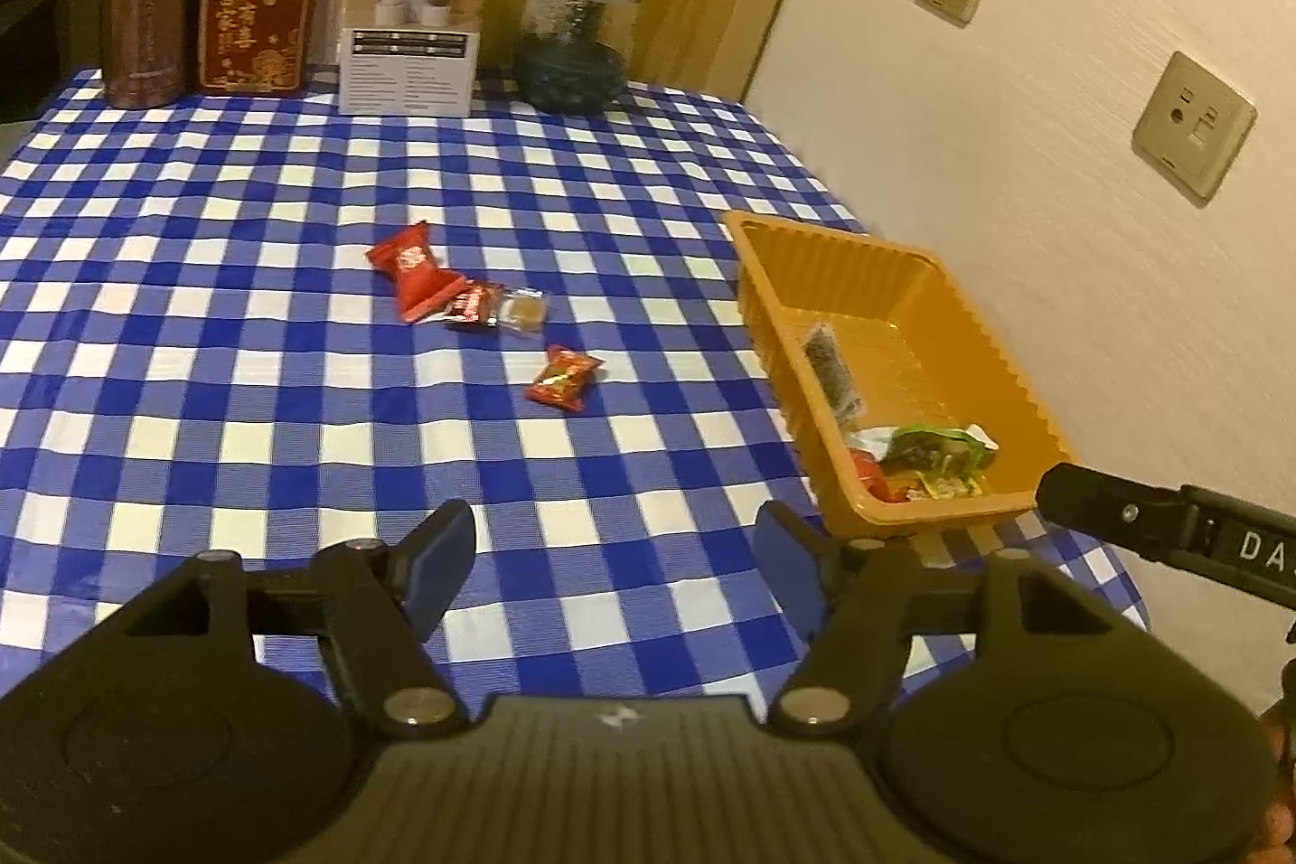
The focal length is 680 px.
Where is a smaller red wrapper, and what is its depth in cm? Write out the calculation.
Location: (557, 386)
Endpoints: (551, 405), (575, 351)
Apparent span = sqrt((575 - 551)^2 + (405 - 351)^2) = 59 px
Real span ≈ 3.6 cm
Distance = focal length * real span / apparent span = 680 * 3.6 / 59 = 41.5 cm
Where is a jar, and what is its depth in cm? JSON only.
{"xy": [577, 27], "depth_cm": 62.6}
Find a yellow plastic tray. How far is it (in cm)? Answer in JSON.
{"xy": [918, 353], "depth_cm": 52.1}
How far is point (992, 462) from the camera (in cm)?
43.0
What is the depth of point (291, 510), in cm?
29.2
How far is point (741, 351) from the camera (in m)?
0.47
